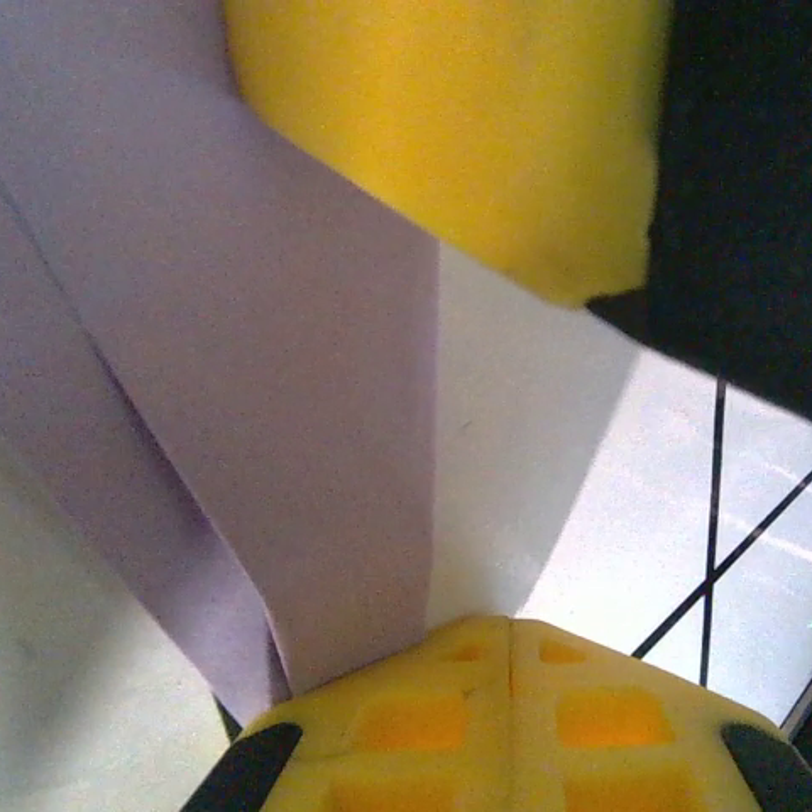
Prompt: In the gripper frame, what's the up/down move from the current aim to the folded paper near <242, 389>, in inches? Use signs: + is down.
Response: -1.9

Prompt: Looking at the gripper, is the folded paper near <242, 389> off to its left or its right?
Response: left

